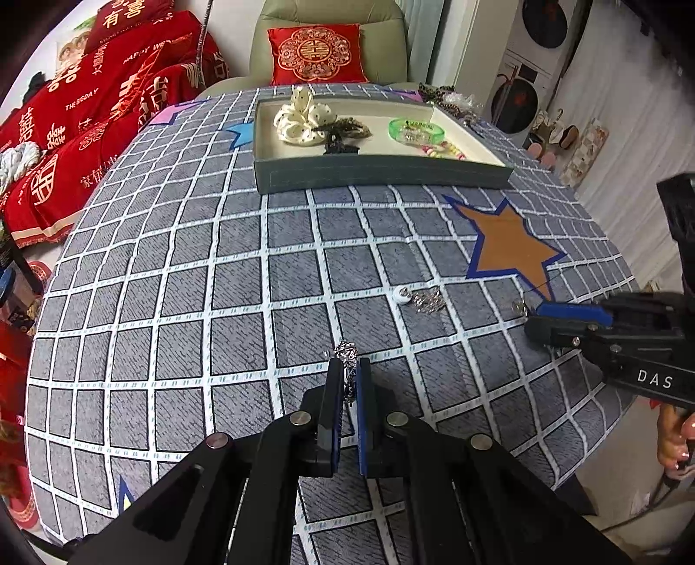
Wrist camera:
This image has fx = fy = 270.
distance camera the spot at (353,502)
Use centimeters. 10.5 centimeters
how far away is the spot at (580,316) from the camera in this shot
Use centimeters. 13.0 centimeters
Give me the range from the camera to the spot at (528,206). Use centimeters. 27.1 centimeters
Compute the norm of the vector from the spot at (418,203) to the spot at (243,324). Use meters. 0.182 meters
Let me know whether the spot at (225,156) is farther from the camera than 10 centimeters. yes
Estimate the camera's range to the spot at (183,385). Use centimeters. 12.5 centimeters
